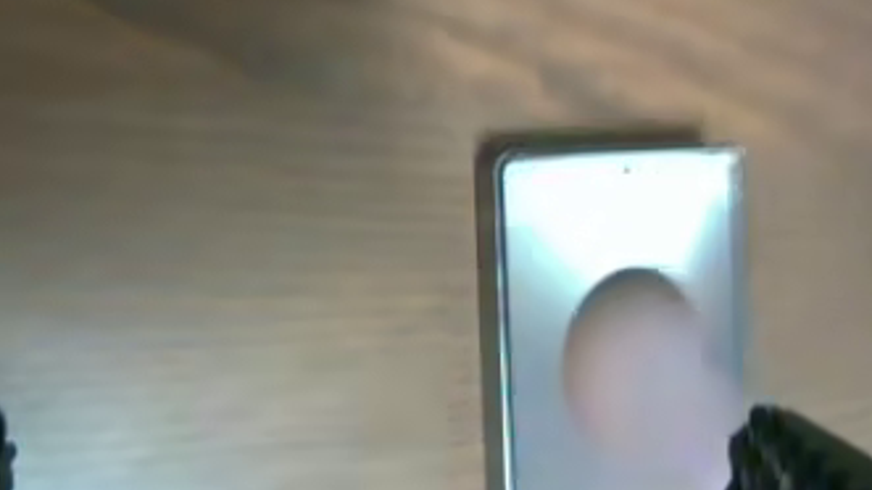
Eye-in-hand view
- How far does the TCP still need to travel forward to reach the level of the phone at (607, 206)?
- 121 millimetres
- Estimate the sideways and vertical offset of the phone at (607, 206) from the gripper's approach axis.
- 61 millimetres right and 36 millimetres down
